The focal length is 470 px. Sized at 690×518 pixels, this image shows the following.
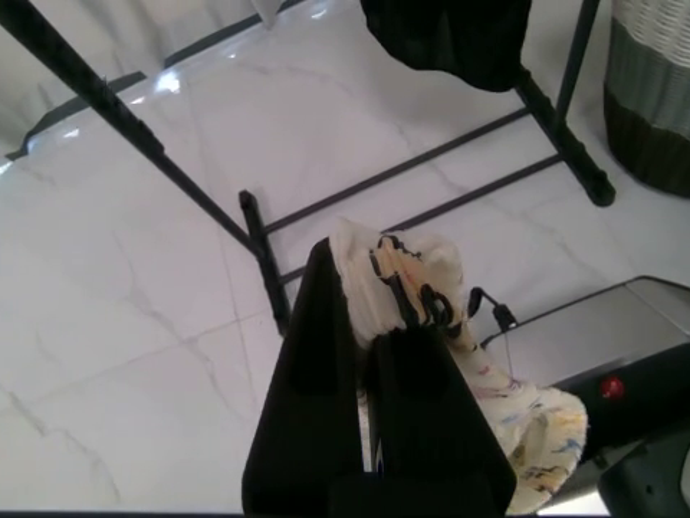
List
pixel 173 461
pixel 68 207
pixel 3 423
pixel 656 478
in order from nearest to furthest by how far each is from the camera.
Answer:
pixel 656 478
pixel 173 461
pixel 3 423
pixel 68 207

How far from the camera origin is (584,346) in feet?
2.143

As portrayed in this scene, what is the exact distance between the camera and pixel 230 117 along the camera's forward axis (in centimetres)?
130.6

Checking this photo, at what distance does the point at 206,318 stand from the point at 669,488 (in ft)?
2.959

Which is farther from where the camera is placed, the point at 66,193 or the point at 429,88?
the point at 66,193

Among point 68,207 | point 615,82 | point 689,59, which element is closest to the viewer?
point 689,59

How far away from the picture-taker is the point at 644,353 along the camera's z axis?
635 mm

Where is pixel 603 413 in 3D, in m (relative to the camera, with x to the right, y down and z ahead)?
(0.331, 0.199, 0.623)

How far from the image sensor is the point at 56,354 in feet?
3.682

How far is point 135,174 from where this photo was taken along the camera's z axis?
1307 millimetres

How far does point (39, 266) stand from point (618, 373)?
1377 mm

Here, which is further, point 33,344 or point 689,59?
point 33,344

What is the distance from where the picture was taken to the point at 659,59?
712 mm

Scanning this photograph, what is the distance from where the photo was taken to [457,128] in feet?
3.666

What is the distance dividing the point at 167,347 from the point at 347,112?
737mm

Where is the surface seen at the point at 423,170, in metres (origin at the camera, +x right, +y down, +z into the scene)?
(0.179, -0.204, 1.095)

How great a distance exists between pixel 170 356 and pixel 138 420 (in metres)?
0.155

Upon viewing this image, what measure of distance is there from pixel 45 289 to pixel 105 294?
0.687ft

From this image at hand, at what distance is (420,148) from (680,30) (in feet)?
1.776

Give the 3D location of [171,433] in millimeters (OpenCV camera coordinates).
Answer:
(-375, 378, 978)

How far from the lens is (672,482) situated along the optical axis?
1.250ft

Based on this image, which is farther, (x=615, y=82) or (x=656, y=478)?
(x=615, y=82)

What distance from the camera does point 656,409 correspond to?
0.615m
